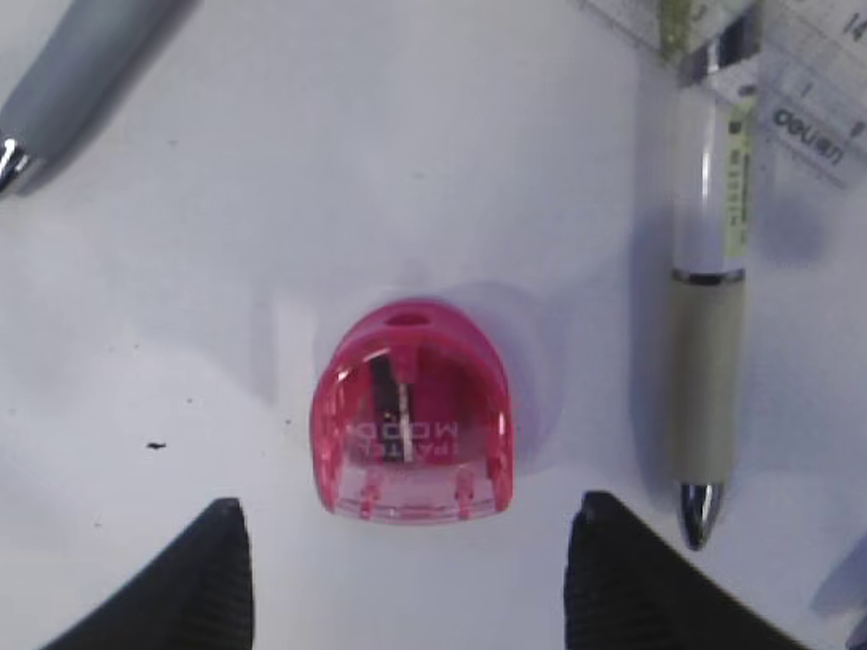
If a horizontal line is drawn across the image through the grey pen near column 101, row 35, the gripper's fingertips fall below it.
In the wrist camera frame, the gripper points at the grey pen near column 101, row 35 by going up.
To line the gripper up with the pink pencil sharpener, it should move 0.1 in to the right and 0.2 in up.
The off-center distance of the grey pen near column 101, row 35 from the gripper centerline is 1.9 in to the left.
